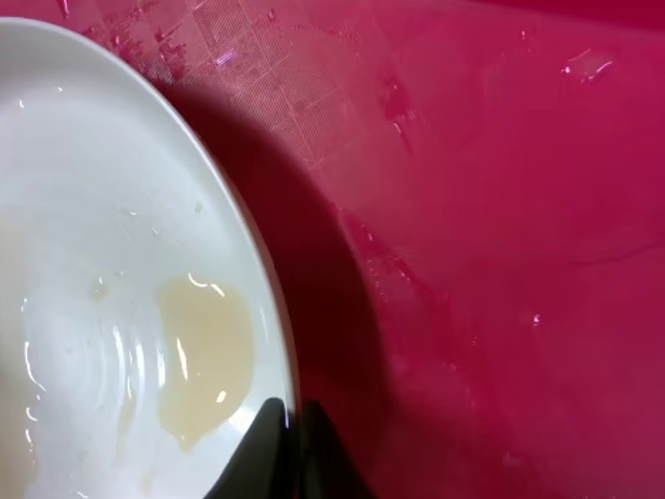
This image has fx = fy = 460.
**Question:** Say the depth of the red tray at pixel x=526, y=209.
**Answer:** about 93mm

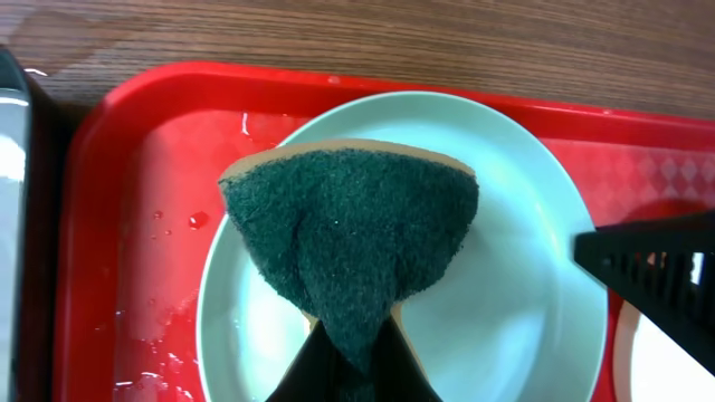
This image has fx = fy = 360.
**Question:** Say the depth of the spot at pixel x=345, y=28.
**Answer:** about 175mm

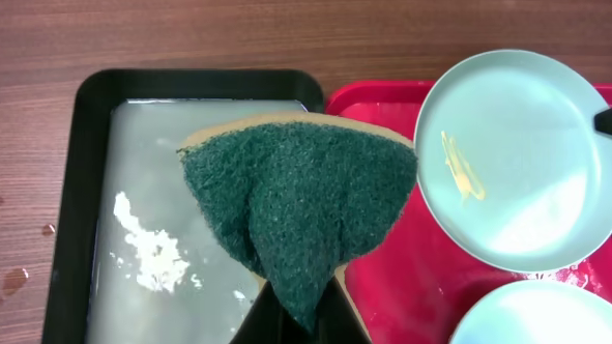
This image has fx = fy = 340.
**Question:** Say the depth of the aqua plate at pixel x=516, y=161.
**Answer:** about 299mm

